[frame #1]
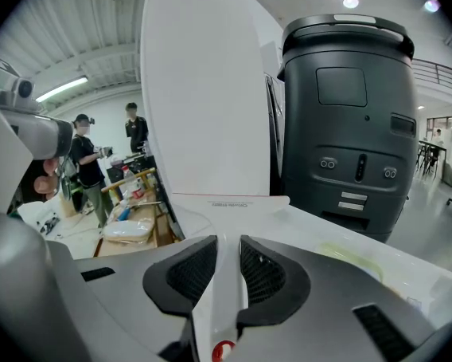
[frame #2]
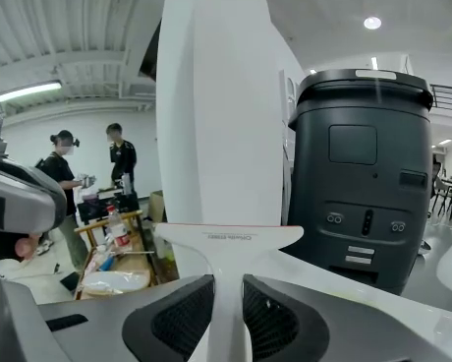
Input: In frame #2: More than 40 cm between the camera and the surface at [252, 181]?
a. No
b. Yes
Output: a.
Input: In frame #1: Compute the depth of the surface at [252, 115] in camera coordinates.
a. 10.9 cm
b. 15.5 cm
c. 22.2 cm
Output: c.
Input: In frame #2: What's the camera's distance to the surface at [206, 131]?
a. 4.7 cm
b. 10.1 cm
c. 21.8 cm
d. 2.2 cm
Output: c.
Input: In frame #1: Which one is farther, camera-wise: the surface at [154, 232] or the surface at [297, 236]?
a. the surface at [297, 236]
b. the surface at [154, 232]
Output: b.
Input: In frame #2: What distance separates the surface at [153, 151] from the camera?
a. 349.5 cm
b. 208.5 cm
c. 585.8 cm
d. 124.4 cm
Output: a.
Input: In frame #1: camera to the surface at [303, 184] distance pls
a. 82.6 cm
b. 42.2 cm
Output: b.
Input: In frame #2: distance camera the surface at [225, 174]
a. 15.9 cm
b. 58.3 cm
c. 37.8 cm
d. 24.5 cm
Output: d.
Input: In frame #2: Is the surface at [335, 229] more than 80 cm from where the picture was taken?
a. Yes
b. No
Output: b.
